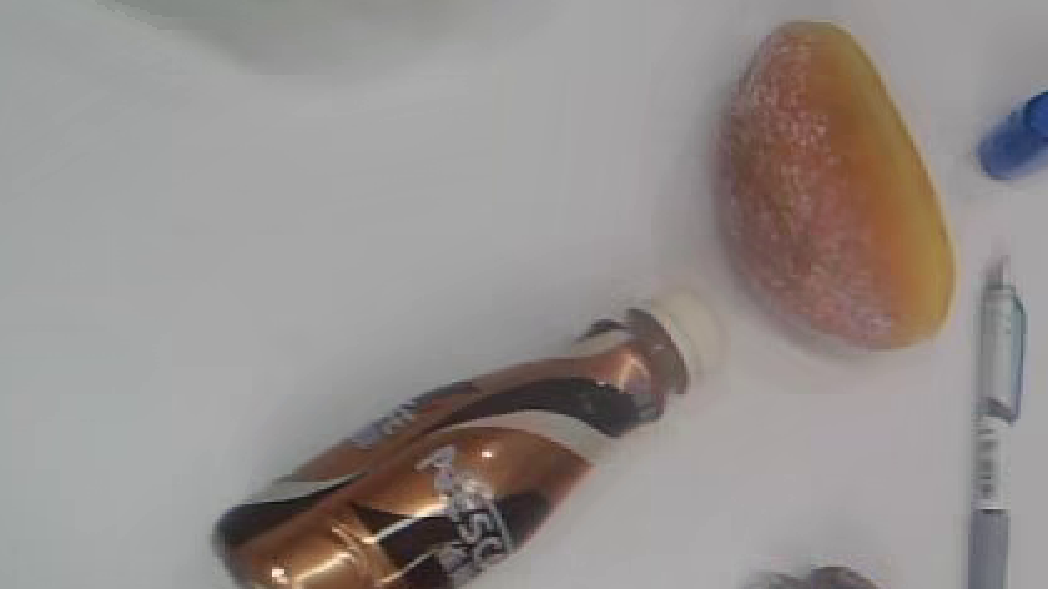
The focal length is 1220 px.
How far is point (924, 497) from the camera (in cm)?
43.8
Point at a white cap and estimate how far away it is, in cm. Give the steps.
Location: (697, 338)
Endpoints: (664, 295), (717, 367)
Apparent size = √((717 - 664)² + (367 - 295)²) = 89 px
True size ≈ 2.9 cm
Depth = focal length · true size / apparent size = 1220 · 2.9 / 89 = 39.8 cm
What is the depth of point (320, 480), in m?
0.350
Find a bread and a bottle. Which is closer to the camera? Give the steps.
Bread: pixel (837, 233), depth ≈ 38.4 cm
Bottle: pixel (360, 540), depth ≈ 34.3 cm
Comparison: 34.3 < 38.4
Closer to the camera: bottle
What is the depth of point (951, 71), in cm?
46.8
